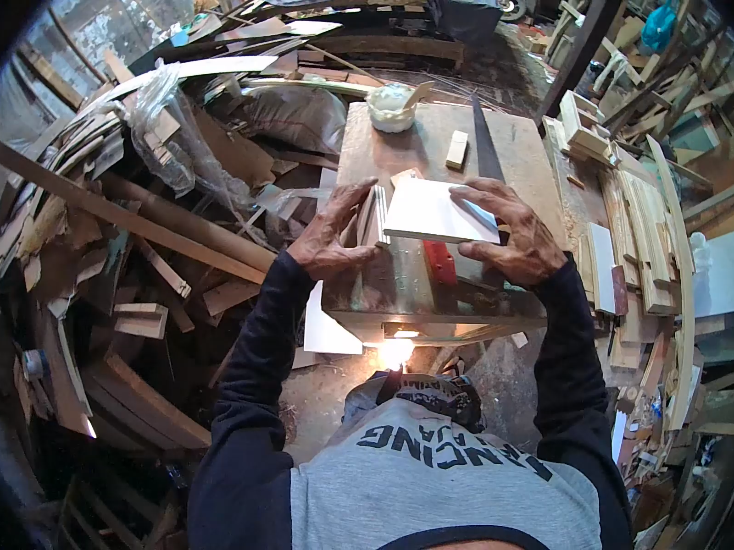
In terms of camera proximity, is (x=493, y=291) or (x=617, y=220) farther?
(x=617, y=220)

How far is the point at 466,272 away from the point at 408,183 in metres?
0.14

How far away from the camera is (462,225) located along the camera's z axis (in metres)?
0.30

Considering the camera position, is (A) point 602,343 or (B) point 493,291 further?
(A) point 602,343

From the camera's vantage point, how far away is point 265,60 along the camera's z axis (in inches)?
28.41

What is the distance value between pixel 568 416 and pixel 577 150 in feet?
2.04

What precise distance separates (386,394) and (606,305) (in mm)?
470

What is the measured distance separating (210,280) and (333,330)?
2.114ft

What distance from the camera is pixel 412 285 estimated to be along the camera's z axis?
386 millimetres

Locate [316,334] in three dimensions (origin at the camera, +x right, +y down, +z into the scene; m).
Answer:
(-0.220, 0.261, 1.205)

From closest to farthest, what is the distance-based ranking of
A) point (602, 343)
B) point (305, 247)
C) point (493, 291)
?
point (305, 247) → point (493, 291) → point (602, 343)

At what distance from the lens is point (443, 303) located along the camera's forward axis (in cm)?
37.1

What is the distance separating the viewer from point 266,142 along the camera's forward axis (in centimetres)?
144.7

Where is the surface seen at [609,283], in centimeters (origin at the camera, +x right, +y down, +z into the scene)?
(49.5, 1.2, 41.9)

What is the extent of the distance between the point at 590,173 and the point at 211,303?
5.022 feet

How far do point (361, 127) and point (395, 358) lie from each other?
3.502ft

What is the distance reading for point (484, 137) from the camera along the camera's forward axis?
44.8cm

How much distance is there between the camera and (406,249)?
400 mm

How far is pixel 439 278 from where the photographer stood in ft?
1.18

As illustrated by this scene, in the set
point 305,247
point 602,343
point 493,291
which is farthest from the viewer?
point 602,343

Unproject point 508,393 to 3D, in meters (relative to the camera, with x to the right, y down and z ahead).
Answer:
(0.708, 0.594, 1.203)

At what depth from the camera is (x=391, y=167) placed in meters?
0.45
